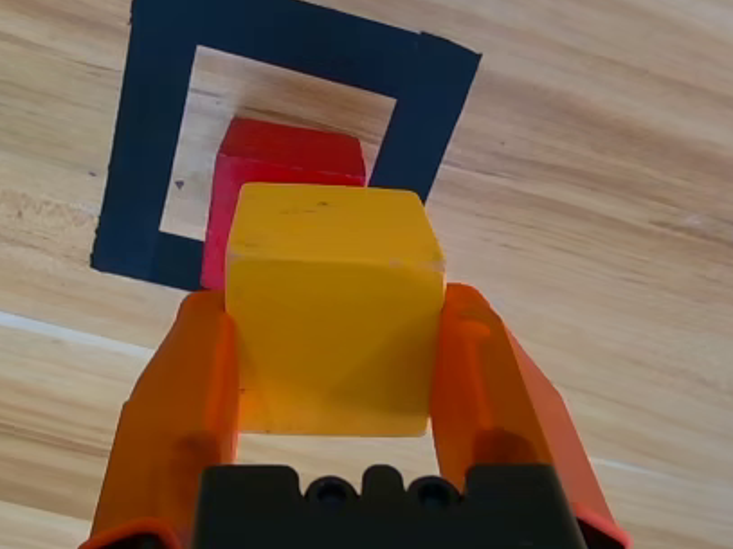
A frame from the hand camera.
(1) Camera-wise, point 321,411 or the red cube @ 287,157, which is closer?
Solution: point 321,411
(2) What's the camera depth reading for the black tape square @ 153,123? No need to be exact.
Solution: ~0.22 m
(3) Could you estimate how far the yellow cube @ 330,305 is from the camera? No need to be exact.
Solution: ~0.13 m
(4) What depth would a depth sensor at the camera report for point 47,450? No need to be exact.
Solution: ~0.27 m
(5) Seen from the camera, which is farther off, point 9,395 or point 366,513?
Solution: point 9,395
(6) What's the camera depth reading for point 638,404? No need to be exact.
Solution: ~0.27 m
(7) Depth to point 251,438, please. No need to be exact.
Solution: ~0.27 m
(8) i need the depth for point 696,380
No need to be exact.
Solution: ~0.27 m
